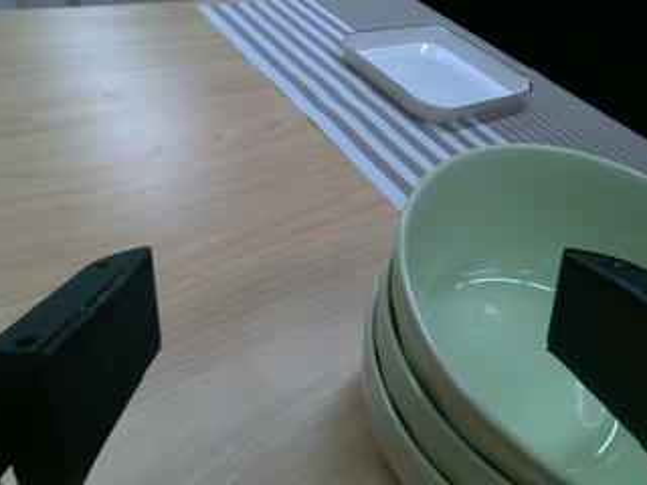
The white square plate near 433,69 further away than the spot at pixel 645,395? Reply YES or NO. -> YES
Estimate the distance from the camera to the spot at pixel 138,362. -> 8.3 centimetres
the depth at the spot at pixel 207,269? -> 23.5 centimetres
Distance of the spot at pixel 518,465 from the lens? -> 10.4 centimetres
